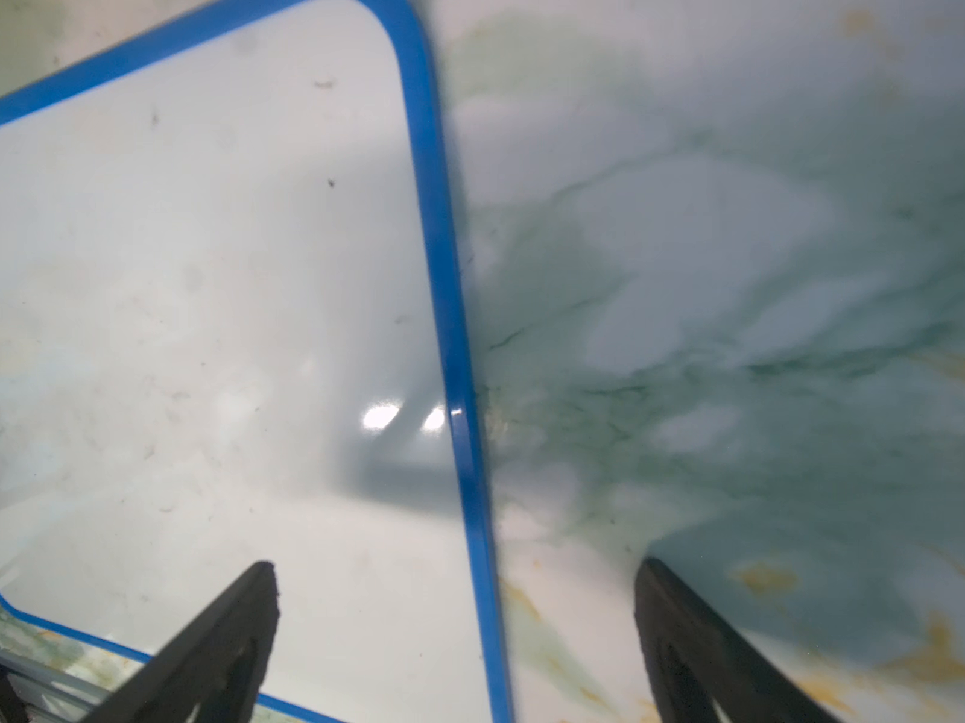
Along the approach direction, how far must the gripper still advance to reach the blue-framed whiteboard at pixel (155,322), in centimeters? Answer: 5.0 cm
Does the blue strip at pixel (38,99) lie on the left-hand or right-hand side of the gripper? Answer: Left
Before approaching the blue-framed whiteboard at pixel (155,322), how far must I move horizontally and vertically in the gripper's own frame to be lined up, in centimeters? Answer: Left 8.7 cm and up 4.2 cm
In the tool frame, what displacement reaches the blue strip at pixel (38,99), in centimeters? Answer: Left 11.3 cm, up 9.7 cm and forward 6.7 cm
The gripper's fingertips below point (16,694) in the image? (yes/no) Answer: No
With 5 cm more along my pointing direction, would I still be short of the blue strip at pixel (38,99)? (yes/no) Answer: Yes
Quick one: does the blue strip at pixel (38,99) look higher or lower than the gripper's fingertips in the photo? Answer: Higher
